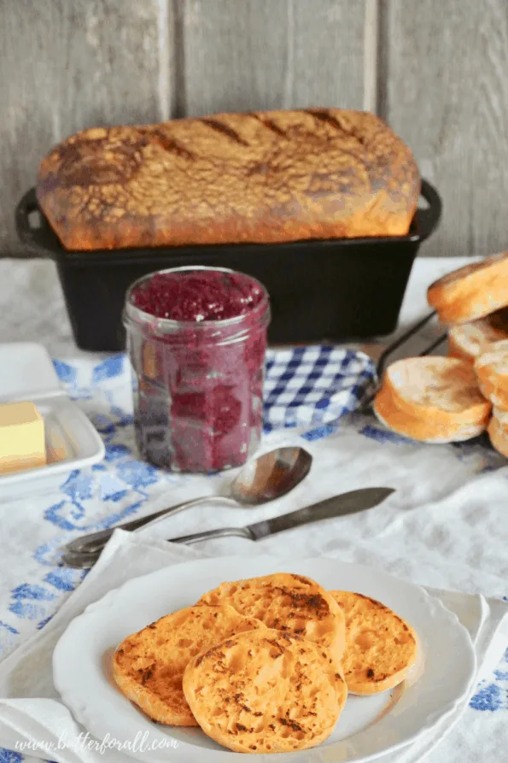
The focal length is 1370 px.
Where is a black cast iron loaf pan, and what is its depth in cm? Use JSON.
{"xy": [285, 269], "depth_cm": 94.6}
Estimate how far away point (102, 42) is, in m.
1.087
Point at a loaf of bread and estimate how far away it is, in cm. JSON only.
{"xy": [231, 180], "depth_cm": 94.9}
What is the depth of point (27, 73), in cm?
109.3
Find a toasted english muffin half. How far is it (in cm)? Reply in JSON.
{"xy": [265, 692], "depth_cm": 61.1}
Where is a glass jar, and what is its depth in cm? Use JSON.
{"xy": [197, 367], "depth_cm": 79.7}
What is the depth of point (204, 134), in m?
0.985
